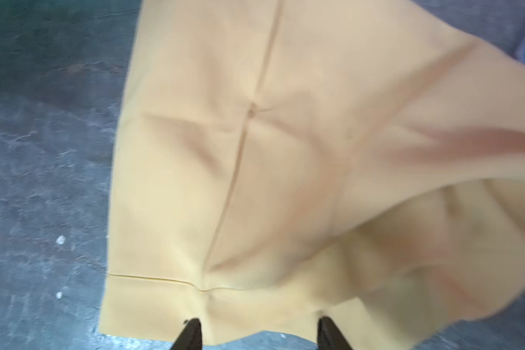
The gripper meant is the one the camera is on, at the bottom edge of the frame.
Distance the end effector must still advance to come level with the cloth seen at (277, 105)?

5.6 in along the approach axis.

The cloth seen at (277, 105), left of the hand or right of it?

The cloth seen at (277, 105)? right.

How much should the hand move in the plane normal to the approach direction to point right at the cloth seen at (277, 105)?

Shift 0.6 in to the right and 2.0 in up.

